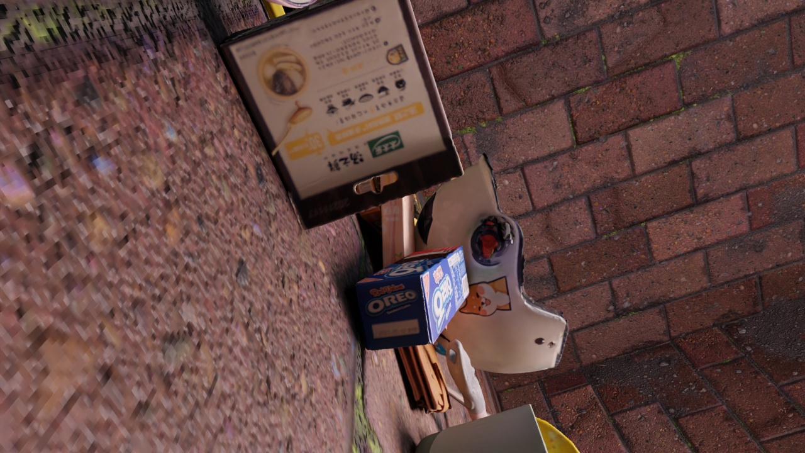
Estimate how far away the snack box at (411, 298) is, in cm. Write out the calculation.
Endpoints: (358, 308), (469, 291)
Physical span ≈ 10.2 cm
Span in pixels = √((469 - 358)² + (308 - 291)²) = 112 px
Focal length ≈ 580 px
Distance from the camera = focal length · physical span / span in pixels = 580 · 10.2 / 112 = 52.8 cm
